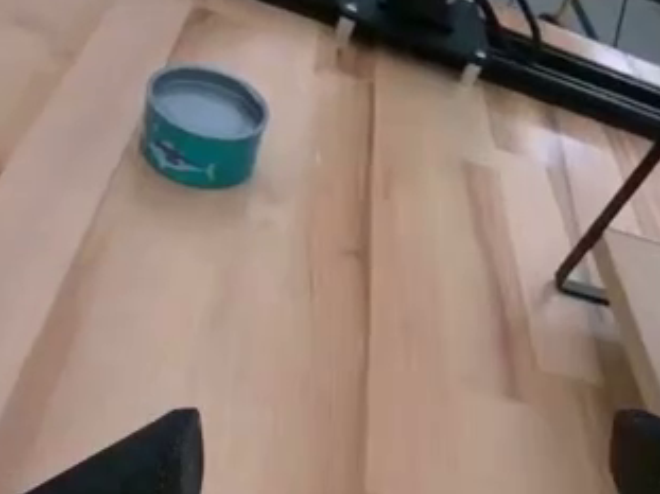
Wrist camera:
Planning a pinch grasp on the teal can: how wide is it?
0.058 meters.

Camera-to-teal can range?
0.359 meters.

